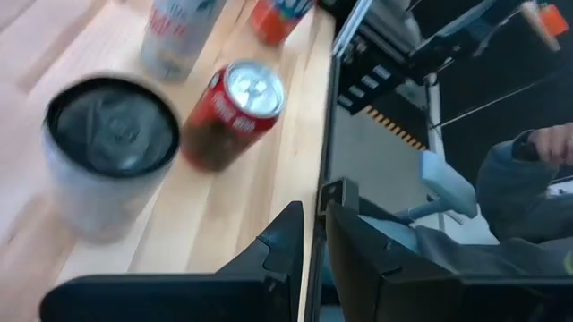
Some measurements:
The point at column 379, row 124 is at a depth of 1839 millimetres.
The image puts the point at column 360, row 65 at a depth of 681 millimetres.
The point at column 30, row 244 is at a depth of 216 millimetres.
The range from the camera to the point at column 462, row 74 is 2024 millimetres.
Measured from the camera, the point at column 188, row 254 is 278 millimetres away.
